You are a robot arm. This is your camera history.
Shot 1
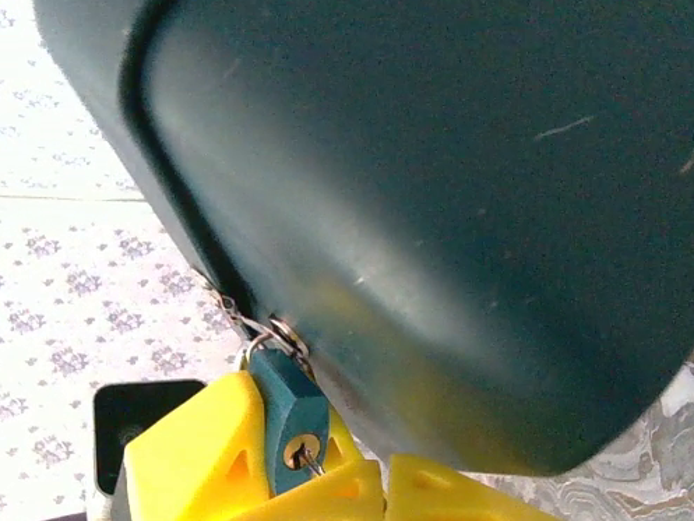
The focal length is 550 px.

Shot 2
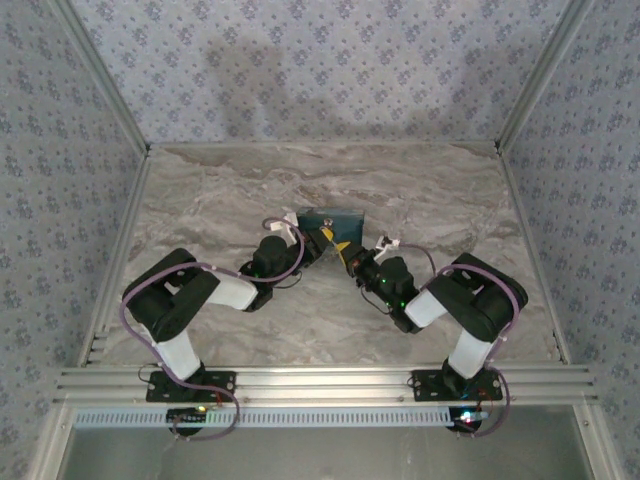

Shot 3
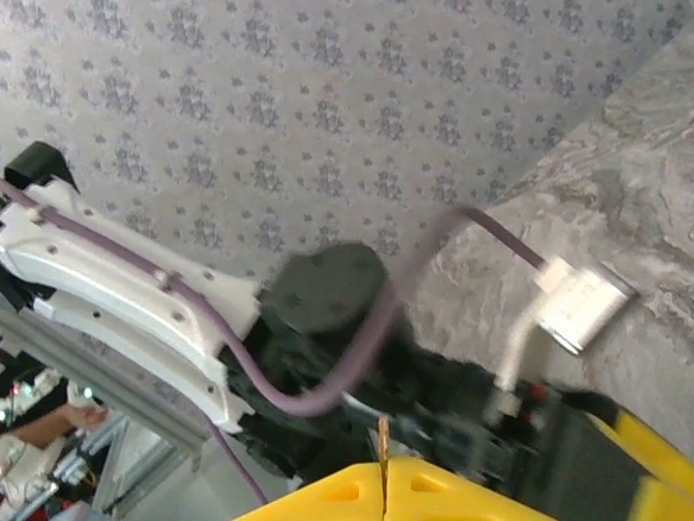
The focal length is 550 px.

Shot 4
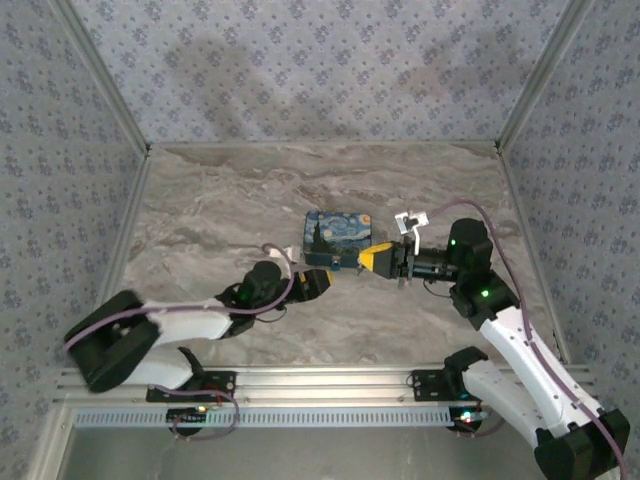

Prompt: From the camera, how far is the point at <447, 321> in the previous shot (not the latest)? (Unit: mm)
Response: ~631 mm.

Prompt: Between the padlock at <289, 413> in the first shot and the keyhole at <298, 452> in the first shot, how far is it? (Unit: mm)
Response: ~9 mm.

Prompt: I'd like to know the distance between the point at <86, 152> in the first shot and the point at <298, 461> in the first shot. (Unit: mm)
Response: ~759 mm.

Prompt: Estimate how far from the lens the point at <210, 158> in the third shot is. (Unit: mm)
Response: ~737 mm.

